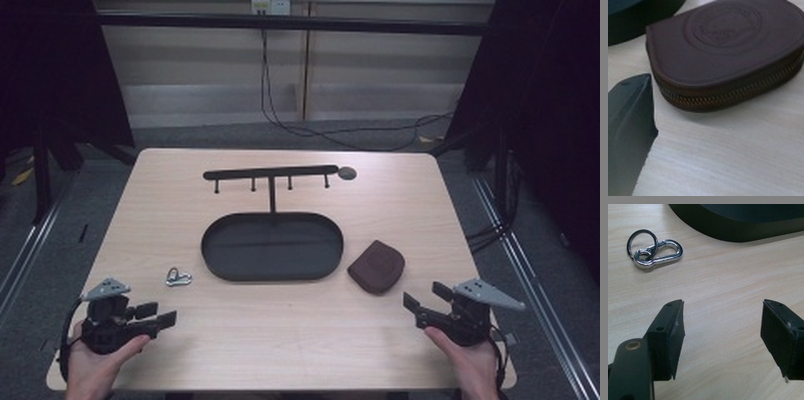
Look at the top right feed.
(1) Give me the depth of the point at (752, 64). (Unit: cm)
Solution: 17.4 centimeters.
(2) Is the separation between the point at (717, 55) and the camera under 10 centimeters? Yes or no?
Solution: No.
(3) Give me the range from the camera to the point at (723, 90). (Unit: cm)
Solution: 17.4 centimeters.
(4) Check the photo: how much farther is the point at (765, 3) than the point at (674, 150), in cm?
Solution: 2.9 centimeters.
